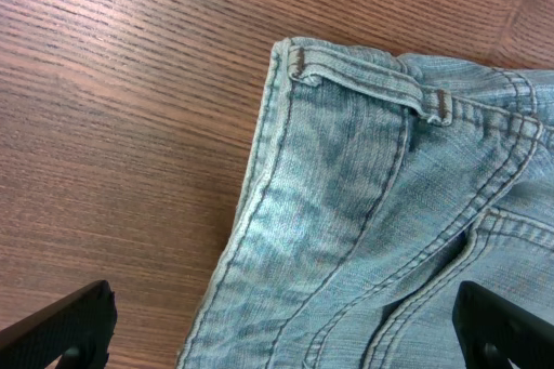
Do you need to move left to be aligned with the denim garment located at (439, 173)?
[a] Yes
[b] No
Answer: [b]
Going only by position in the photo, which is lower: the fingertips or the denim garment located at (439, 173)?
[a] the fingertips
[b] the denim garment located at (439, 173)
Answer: [a]
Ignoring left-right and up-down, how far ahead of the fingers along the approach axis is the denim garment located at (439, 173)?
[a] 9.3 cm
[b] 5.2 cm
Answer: [b]
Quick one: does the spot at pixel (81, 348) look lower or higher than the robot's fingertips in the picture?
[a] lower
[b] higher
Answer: [a]
